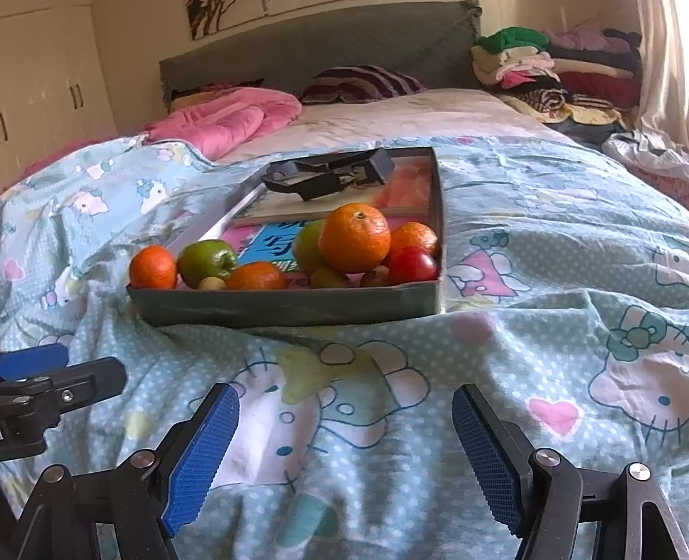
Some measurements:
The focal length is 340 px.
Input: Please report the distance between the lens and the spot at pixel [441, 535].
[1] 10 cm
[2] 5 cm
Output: 1
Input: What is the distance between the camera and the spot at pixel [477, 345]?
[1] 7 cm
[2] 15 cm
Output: 2
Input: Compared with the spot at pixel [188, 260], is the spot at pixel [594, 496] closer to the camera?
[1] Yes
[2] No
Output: 1
